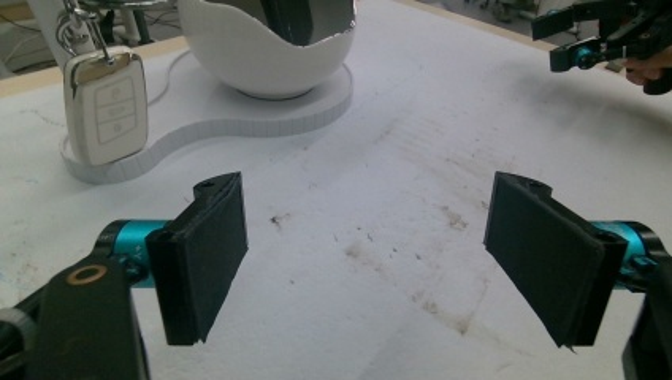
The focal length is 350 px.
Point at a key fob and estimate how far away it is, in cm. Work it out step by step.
Location: (103, 83)
Endpoints: (100, 51), (112, 160)
Size in pixels = √((112 - 100)² + (160 - 51)²) = 110 px
Physical size ≈ 6.2 cm
Distance = focal length · physical size / size in pixels = 350 · 6.2 / 110 = 19.7 cm
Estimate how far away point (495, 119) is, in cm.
33.0
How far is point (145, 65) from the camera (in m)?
0.325
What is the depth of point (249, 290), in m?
0.175
